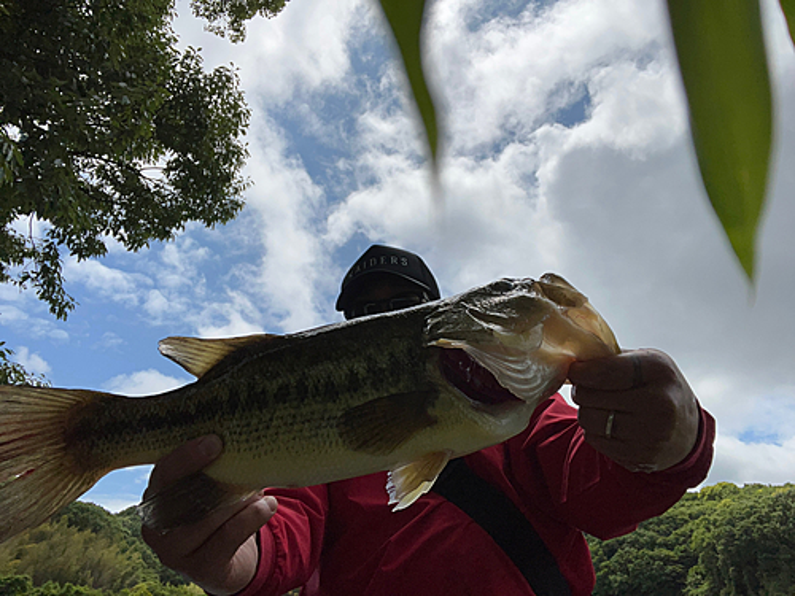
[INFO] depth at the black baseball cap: 118.1 centimetres
